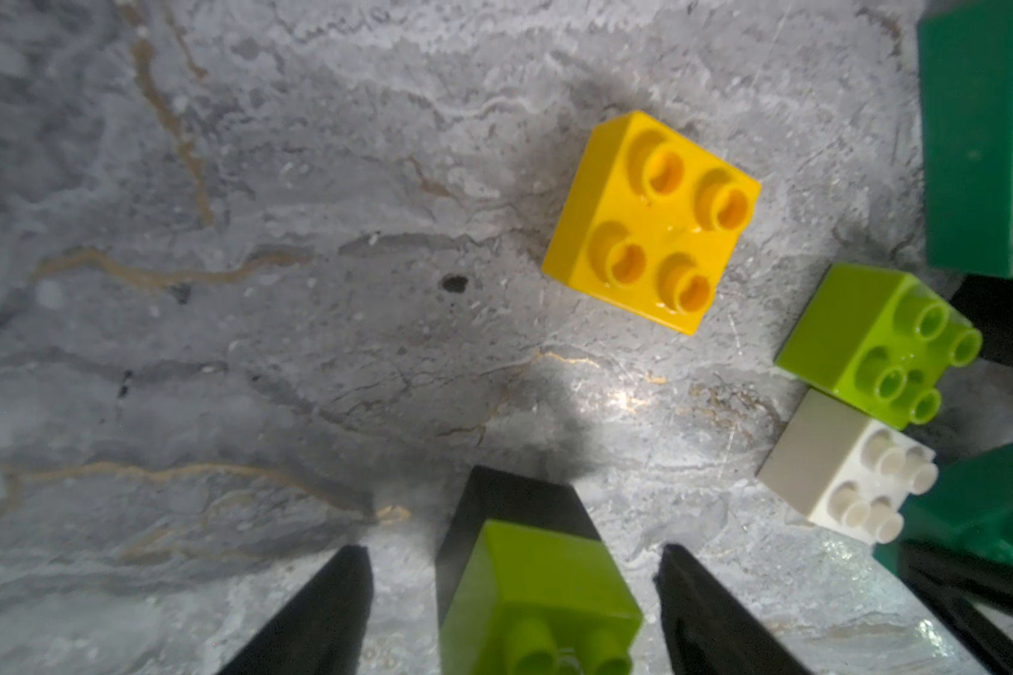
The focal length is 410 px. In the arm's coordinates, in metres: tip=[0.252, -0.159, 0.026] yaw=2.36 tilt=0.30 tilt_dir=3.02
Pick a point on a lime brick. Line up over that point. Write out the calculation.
Lime brick: pixel (533, 612)
Where the gripper would land: (499, 518)
Error right in the image ≈ -0.003 m
Error up in the image ≈ 0.018 m (measured in the arm's xy plane; from this camera angle, the point appears below the landing spot)
Image right, in the arm's axes = (cos(yaw), sin(yaw)) = (cos(2.36), sin(2.36)) = (-0.710, 0.704)
Image up, in the arm's axes = (-sin(yaw), cos(yaw)) = (-0.704, -0.710)
Move = error right · image right + error up · image up = -0.003 · (-0.710, 0.704) + 0.018 · (-0.704, -0.710) = (-0.011, -0.015) m
New position = tip + move = (0.252, -0.159) + (-0.011, -0.015) = (0.241, -0.174) m
Distance to move = √((-0.011)² + (-0.015)²) = 0.019 m
Lined up before the move (within 0.02 m)? 0.019 < 0.02, so yes
